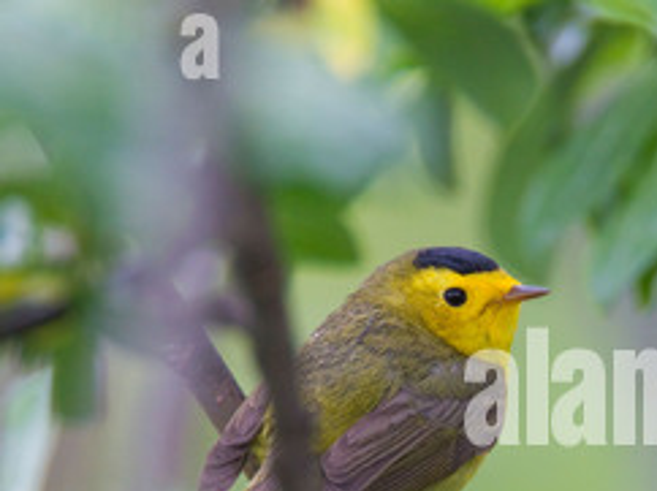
Depth reading at the small yellow bird @ (373, 408)? Tell me briefly.

Close to 617 millimetres.

Need depth of the green leaf @ (522, 177) from the camera. Tell me briefly.

I'd say 614 millimetres.

farther from camera: the surface at (286, 155) or the surface at (449, 429)? Tell me briefly.

Probably the surface at (449, 429).

Which sits further from the lens, the surface at (441, 438) or the surface at (109, 47)? Tell me briefly.

It's the surface at (441, 438).

How distant is the green leaf @ (522, 177) from the small yellow bird @ (373, 408)? Tell me briefly.

Best guess: 71 millimetres.

